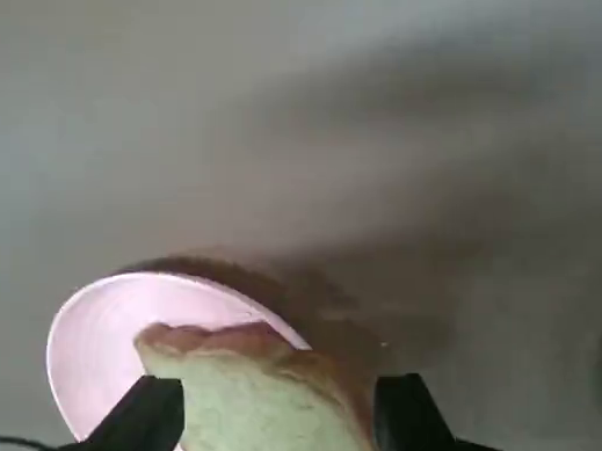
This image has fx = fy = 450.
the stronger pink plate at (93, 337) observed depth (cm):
28.5
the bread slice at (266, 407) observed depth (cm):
22.6
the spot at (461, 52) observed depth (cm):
18.4
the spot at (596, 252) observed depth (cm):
19.4
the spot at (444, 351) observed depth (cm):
23.3
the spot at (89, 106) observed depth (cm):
24.4
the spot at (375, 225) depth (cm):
22.0
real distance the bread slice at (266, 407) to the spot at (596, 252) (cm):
17.3
